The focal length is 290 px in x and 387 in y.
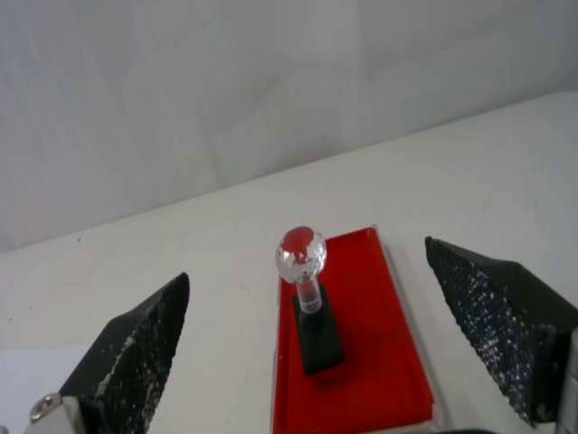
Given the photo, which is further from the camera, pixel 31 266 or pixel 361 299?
pixel 31 266

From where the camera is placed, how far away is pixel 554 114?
1.136ft

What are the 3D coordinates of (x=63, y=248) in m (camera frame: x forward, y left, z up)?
(0.453, 0.354, -0.034)

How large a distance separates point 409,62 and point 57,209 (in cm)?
56.2

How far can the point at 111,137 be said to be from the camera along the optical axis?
1.380 feet

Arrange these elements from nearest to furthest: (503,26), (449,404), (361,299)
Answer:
1. (449,404)
2. (361,299)
3. (503,26)

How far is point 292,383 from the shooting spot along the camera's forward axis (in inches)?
7.50

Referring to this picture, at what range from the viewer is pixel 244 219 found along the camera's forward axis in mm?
370

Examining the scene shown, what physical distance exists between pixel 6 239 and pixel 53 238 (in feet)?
0.280

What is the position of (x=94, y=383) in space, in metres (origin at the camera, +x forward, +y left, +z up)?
(0.070, 0.047, -0.030)

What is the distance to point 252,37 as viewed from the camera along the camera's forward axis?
362 millimetres

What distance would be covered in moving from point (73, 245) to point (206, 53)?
0.308 metres

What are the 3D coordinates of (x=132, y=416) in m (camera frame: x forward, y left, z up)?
(0.078, 0.043, -0.040)

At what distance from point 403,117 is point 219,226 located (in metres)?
0.271

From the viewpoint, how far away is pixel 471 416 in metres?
0.157

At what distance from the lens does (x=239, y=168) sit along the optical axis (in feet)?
1.430

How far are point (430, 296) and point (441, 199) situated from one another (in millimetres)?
108

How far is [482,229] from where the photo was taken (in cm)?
25.0

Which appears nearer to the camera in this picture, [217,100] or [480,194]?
[480,194]

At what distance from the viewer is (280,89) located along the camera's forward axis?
15.27 inches

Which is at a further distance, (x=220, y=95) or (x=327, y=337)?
(x=220, y=95)

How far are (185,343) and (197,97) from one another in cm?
25.4

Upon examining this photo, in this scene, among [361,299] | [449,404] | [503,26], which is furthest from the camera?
[503,26]
